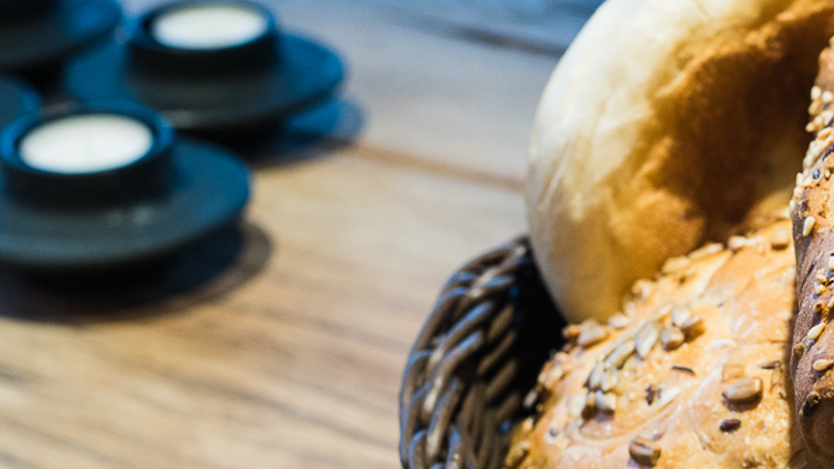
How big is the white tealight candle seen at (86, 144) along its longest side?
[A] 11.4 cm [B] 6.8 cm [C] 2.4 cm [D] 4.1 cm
D
